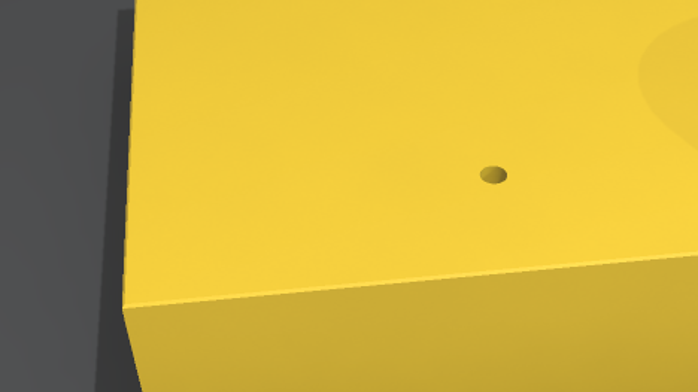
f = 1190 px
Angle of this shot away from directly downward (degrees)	49
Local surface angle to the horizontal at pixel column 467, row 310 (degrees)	90
